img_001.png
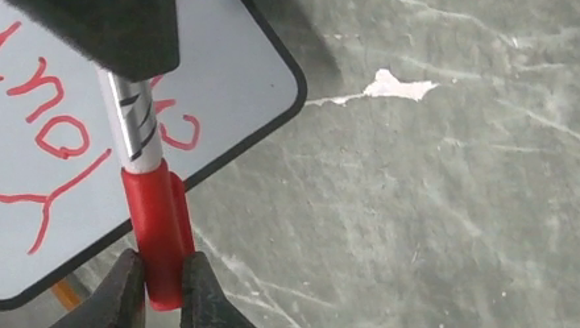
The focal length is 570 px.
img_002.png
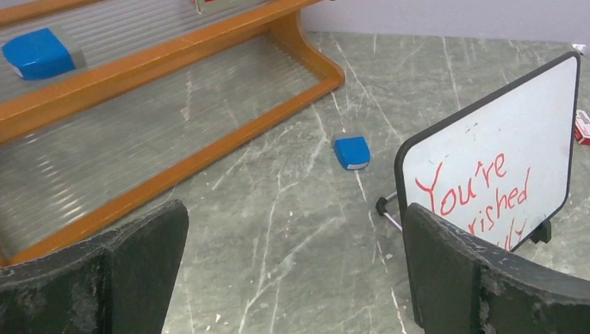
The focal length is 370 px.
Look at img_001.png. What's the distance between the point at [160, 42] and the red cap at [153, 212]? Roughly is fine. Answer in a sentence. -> Going straight from the point at [160, 42] to the red cap at [153, 212] covers 4 cm.
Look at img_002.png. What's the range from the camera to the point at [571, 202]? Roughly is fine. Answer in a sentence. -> The point at [571, 202] lies at roughly 53 cm from the camera.
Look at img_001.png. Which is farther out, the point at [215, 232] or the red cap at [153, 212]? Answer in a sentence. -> Comparing how far the point at [215, 232] and the red cap at [153, 212] are from the camera, the farther is the point at [215, 232].
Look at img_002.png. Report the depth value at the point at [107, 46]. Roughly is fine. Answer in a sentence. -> The camera's distance to the point at [107, 46] comes out to 37 cm.
